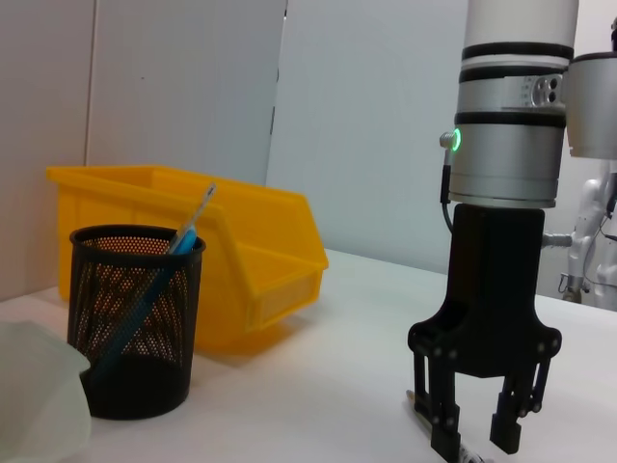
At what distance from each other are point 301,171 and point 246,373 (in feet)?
1.784

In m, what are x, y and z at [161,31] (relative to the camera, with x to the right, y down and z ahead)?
(-0.153, -0.221, 0.646)

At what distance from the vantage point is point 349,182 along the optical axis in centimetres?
92.0

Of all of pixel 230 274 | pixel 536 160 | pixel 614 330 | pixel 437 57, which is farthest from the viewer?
pixel 437 57

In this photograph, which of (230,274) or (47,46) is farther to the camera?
(47,46)

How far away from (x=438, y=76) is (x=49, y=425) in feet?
2.389

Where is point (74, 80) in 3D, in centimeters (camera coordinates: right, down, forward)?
(-21.0, -14.2, 54.7)

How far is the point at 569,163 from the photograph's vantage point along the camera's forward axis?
7.686 ft

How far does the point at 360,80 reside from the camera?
88.7 cm

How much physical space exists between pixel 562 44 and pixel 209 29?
53.0 centimetres

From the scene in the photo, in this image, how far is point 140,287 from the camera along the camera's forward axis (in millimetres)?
347

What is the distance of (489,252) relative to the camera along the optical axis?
0.303 m

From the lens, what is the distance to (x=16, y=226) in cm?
52.1

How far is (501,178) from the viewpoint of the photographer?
29.8cm

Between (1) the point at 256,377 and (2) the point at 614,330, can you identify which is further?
(2) the point at 614,330

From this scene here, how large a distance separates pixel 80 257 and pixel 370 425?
0.213 meters

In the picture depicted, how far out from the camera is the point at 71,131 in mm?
556
